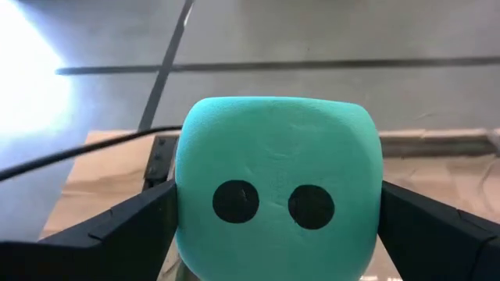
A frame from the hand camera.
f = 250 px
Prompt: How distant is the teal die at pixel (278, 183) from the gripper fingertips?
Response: around 20 mm

